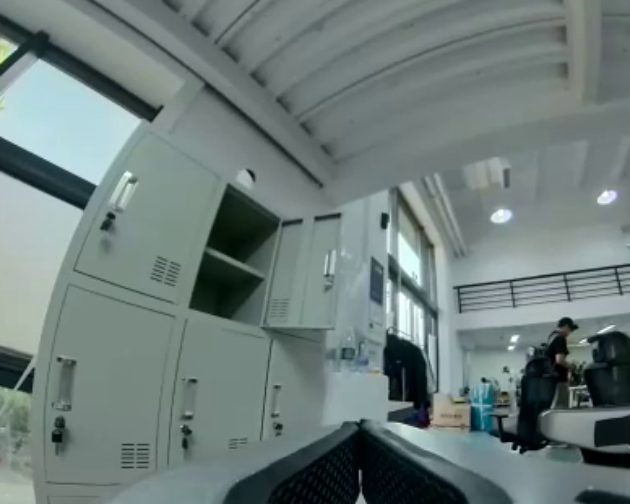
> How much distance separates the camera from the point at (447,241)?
5890 millimetres.
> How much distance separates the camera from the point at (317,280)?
782 millimetres.
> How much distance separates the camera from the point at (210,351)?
619 millimetres.
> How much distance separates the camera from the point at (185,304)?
611 millimetres.
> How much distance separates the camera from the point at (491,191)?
4667 millimetres.
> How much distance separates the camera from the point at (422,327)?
4216 millimetres.
